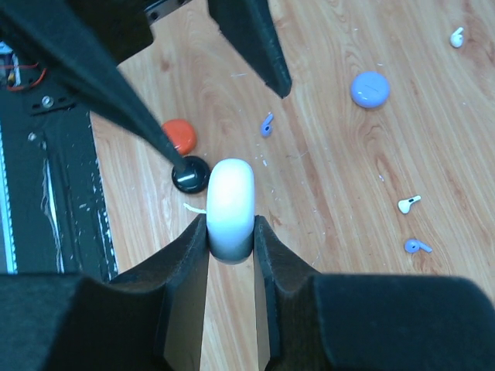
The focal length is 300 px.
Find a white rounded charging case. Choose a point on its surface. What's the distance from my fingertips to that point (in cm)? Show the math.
Where the fingertips would meet: pixel (232, 223), depth ≈ 14.9 cm
White rounded charging case: pixel (230, 202), depth ≈ 12.2 cm
Ahead = object depth - fingertip depth = 12.2 - 14.9 = -2.7 cm
Right of the fingertips ≈ 0.1 cm
Down from the fingertips ≈ -1.2 cm
Total distance = sqrt(ahead^2 + right^2 + down^2) = sqrt((-2.7)^2 + 0.1^2 + (-1.2)^2) = 3.0 cm
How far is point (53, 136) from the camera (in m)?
0.40
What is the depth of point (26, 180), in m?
0.39
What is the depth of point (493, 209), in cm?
38.1
